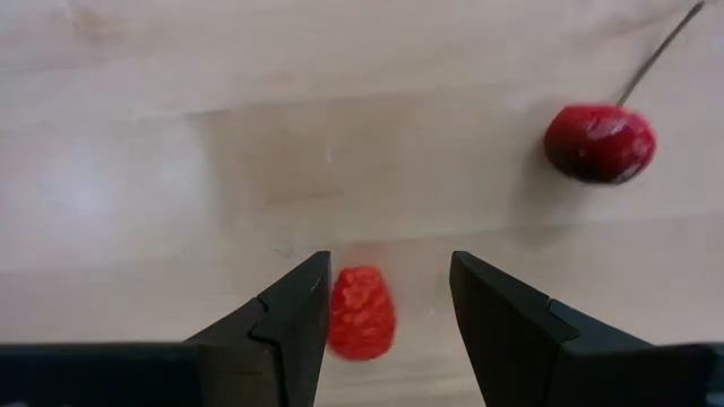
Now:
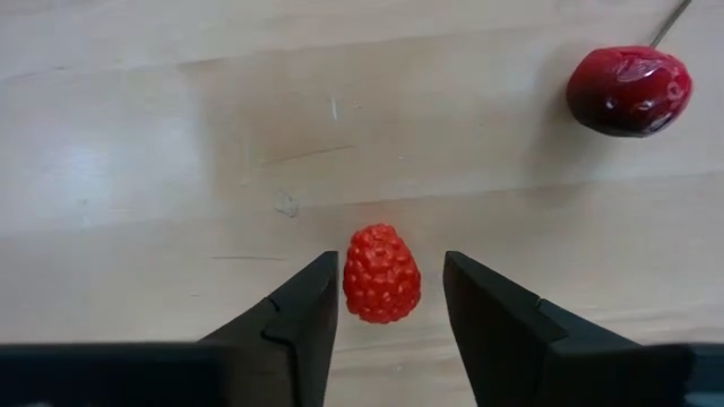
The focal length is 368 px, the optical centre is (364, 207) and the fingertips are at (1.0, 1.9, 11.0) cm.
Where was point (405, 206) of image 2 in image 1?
[393, 246]
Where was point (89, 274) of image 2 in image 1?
[92, 308]
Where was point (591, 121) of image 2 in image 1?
[568, 170]
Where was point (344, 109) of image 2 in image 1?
[338, 156]
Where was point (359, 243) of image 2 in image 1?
[342, 282]
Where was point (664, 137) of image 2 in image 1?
[637, 184]
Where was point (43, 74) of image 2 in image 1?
[54, 121]
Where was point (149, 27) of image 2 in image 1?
[159, 81]
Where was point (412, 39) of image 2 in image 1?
[402, 94]
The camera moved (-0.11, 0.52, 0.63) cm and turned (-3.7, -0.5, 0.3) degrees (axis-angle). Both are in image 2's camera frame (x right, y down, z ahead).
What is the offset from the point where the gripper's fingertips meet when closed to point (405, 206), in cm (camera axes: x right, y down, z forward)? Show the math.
Same point in image 1: (393, 246)
Lens distortion: small
With the camera's turn undone = (393, 246) rotated by (3.7, 0.5, -0.3) degrees = (396, 222)
Disparity in y = 222 − 206 = 16 px
Pixels from centre = 222 − 207 = 15 px
Depth = (focal length × move down − pixels from centre × move ahead) ÷ disparity = (368 × 0.52 − 15 × 0.63) ÷ 16 = (191.36 − 9.45) ÷ 16 = 181.91 ÷ 16 = 11.4 cm
Right of the camera = (x − centre x) × depth ÷ focal length = (405 − 364) × 11.4 ÷ 368 = 1.3 cm
Down from the camera = (y − centre y) × depth ÷ focal length = (206 − 207) × 11.4 ÷ 368 = 0.0 cm
Offset = (right, down, depth) − fingertips = (1.3, 0.0, 11.4) − (1.0, 1.9, 11.0) = (0.3, -1.9, 0.4) cm
Between the fingers? maybe
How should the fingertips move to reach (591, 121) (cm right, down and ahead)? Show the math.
Same point in image 1: (568, 170)
Lens distortion: small
With the camera's turn undone = (568, 170) rotated by (3.7, 0.5, -0.3) degrees = (574, 144)
Disparity in y = 144 − 121 = 23 px
Pixels from centre = 144 − 207 = -63 px
Depth = (focal length × move down − pixels from centre × move ahead) ÷ disparity = (368 × 0.52 − (-63) × 0.63) ÷ 23 = (191.36 − (-39.69)) ÷ 23 = 231.05 ÷ 23 = 10.0 cm
Right of the camera = (x − centre x) × depth ÷ focal length = (591 − 364) × 10.0 ÷ 368 = 6.2 cm
Down from the camera = (y − centre y) × depth ÷ focal length = (121 − 207) × 10.0 ÷ 368 = -2.3 cm
Offset = (right, down, depth) − fingertips = (6.2, -2.3, 10.0) − (1.0, 1.9, 11.0) = (5.2, -4.2, -1.0) cm
Between the fingers? no
